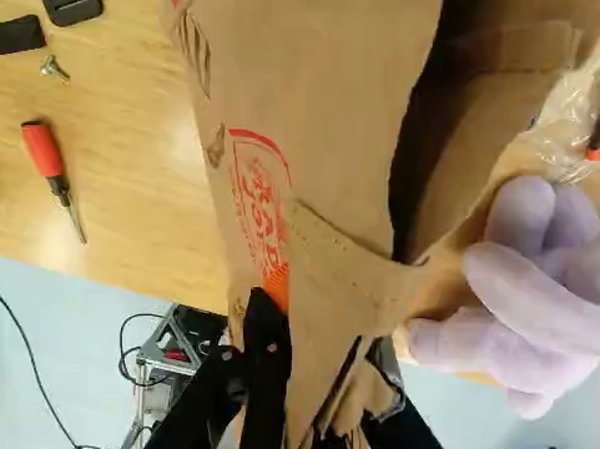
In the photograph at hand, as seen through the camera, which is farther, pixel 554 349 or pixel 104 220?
pixel 104 220

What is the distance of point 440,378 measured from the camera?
1504 mm

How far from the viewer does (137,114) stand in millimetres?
349

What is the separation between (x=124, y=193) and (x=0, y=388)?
2.201 meters

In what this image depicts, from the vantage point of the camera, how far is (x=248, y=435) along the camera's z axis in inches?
3.64

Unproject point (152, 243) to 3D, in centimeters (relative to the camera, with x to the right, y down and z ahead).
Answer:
(-21.1, 2.8, 42.0)

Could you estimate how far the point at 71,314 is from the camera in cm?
139.7

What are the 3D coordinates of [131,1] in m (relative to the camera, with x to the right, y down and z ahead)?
(-0.176, -0.232, 0.303)

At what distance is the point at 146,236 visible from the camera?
16.36 inches

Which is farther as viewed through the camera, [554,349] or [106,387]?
[106,387]

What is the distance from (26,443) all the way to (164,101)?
2.728 m

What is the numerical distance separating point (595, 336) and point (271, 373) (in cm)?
28.6

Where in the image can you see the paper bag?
[318, 80]

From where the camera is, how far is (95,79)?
33.4 centimetres

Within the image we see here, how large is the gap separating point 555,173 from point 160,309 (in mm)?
1473

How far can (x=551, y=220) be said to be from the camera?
339 millimetres

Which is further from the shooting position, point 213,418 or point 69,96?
point 69,96

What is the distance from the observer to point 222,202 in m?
0.344
